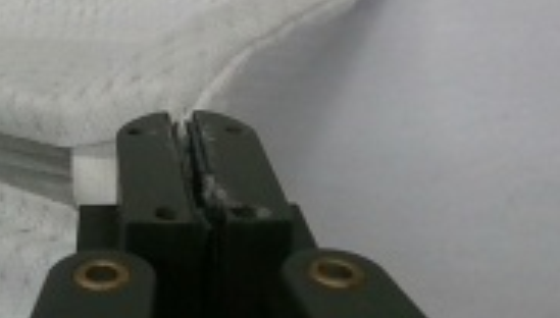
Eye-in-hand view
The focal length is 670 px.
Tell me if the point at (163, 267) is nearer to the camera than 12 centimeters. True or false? True.
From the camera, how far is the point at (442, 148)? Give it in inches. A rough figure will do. 7 inches.
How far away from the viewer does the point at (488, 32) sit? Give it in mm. 194 millimeters.
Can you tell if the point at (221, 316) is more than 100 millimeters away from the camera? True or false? False.
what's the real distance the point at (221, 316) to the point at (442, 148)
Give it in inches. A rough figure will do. 4 inches.
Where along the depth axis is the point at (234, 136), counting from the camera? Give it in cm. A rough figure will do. 10 centimeters.
